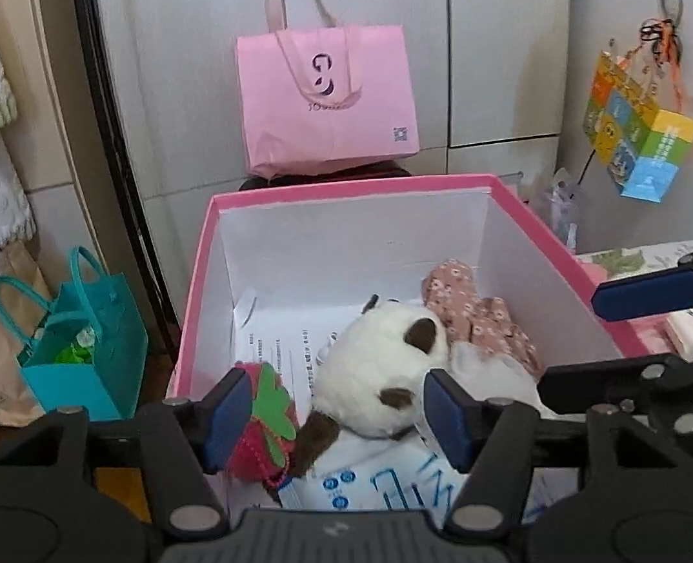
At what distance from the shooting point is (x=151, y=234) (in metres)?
0.994

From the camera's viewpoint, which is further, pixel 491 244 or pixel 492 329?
pixel 491 244

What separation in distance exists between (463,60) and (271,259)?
33.16 inches

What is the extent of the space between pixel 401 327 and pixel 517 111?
1.011 meters

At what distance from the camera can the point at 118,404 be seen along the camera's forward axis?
0.821m

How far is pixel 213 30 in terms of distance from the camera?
79.9cm

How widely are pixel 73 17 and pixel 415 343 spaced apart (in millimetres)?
1094

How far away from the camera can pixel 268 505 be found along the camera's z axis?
0.240 metres

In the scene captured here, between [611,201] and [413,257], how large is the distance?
890mm

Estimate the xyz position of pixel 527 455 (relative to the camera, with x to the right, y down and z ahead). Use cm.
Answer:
(3.3, 3.2, 8.0)

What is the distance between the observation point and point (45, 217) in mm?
1002

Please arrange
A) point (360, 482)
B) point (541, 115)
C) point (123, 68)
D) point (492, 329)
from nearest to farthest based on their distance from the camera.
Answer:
point (360, 482) < point (492, 329) < point (123, 68) < point (541, 115)

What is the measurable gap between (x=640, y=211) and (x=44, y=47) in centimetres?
134.6

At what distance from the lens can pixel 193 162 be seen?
932 millimetres

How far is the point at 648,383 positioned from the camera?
111mm

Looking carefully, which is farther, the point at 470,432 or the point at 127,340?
the point at 127,340

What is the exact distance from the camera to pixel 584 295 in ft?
0.767

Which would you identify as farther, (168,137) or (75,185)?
(75,185)

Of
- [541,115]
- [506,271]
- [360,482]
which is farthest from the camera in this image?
[541,115]

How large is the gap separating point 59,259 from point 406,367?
1.123 m

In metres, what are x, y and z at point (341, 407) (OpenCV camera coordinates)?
(-0.002, 0.069, 0.260)

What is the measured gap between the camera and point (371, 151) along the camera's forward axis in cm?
85.1

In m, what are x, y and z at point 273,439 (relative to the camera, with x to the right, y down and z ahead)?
(-0.038, 0.083, 0.241)
